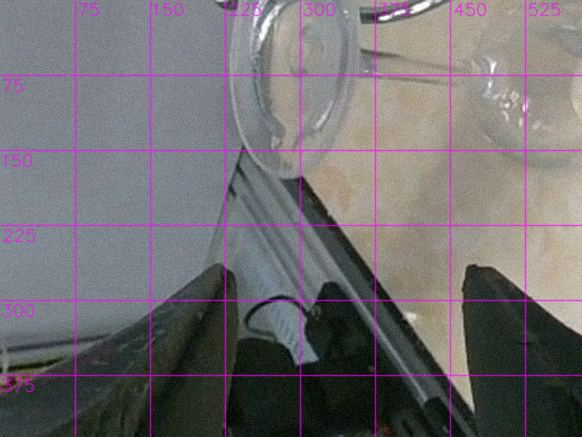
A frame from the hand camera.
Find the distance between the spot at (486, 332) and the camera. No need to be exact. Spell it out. five inches
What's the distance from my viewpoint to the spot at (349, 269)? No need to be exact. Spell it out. twenty-five inches
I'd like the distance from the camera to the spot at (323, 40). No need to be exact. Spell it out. seven inches
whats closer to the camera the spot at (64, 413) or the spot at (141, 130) the spot at (64, 413)
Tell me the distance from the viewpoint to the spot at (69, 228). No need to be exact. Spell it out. thirty inches
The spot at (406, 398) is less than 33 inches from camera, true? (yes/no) yes
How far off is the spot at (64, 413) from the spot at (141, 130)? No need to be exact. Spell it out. twenty-six inches
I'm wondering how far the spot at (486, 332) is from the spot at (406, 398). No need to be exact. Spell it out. nineteen inches
